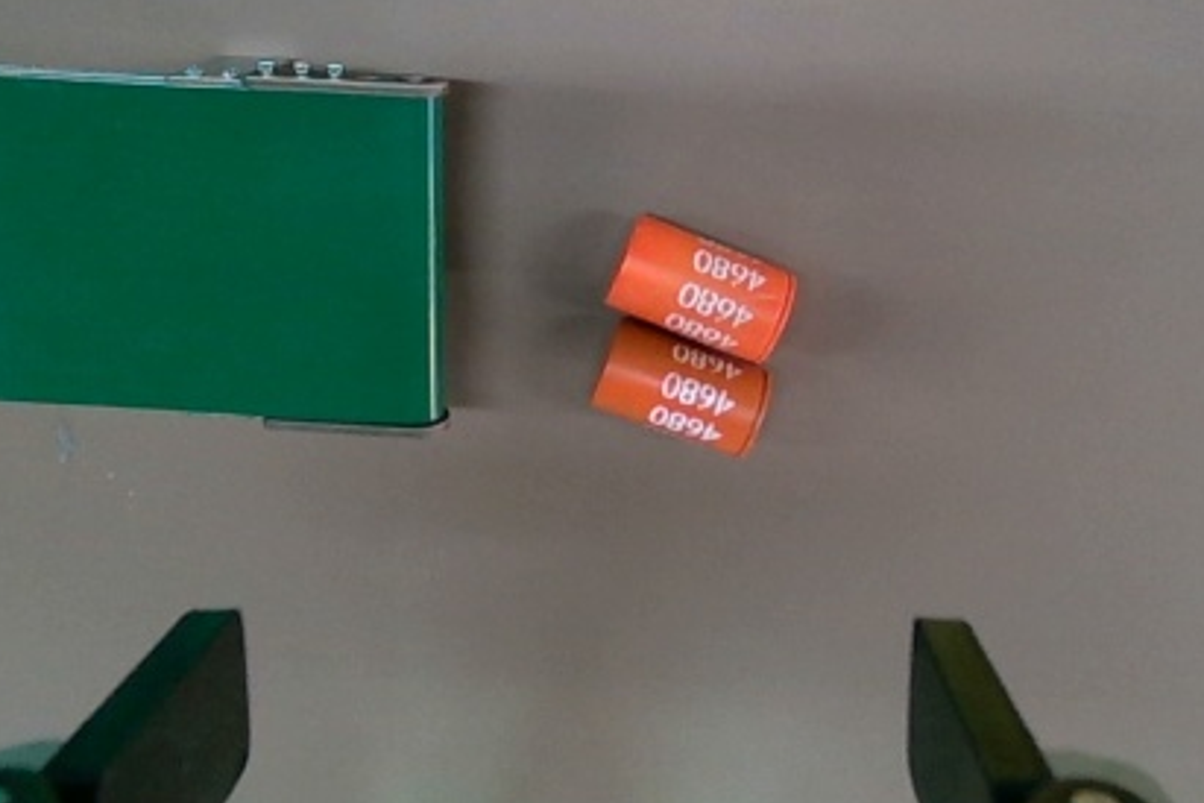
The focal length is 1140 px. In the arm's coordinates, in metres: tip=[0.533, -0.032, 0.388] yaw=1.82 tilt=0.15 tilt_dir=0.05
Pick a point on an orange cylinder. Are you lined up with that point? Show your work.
Orange cylinder: pixel (686, 285)
Going straight down, the gripper lands at: (656, 144)
Offset right in the picture ≈ 0.014 m
Offset up in the picture ≈ -0.058 m
Picture right, in the arm's axes = (cos(yaw), sin(yaw)) = (cos(1.82), sin(1.82)) = (-0.247, 0.969)
Picture up, in the arm's axes = (-sin(yaw), cos(yaw)) = (-0.969, -0.247)
Move = offset right × picture right + offset up × picture up = 0.014 × (-0.247, 0.969) + (-0.058) × (-0.969, -0.247) = (0.053, 0.028) m
Target = tip + move = (0.533, -0.032) + (0.053, 0.028) = (0.586, -0.004) m
Length of the move = √(0.053² + 0.028²) = 0.060 m
Lined up (within 0.02 m)? 0.060 ≥ 0.02, so no
